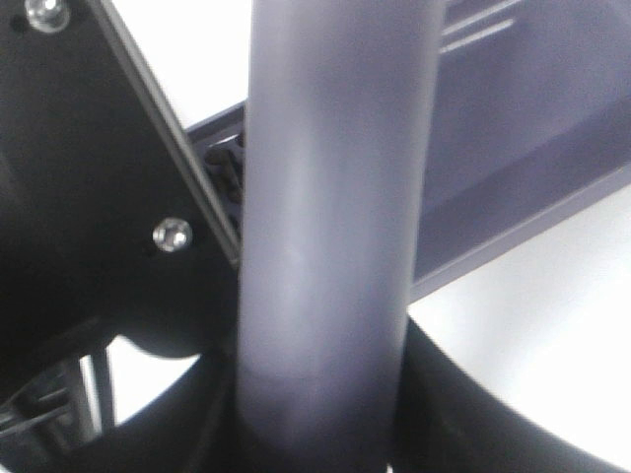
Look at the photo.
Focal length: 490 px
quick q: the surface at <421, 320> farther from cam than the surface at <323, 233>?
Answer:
yes
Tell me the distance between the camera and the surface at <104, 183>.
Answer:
about 9.3 cm
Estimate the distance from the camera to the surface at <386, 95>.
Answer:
about 7.2 cm
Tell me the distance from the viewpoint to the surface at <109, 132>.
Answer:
about 9.2 cm
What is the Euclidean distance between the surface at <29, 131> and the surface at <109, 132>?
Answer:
about 1.3 cm
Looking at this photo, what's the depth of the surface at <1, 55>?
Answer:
about 8.5 cm
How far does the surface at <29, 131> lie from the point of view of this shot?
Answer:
about 8.9 cm
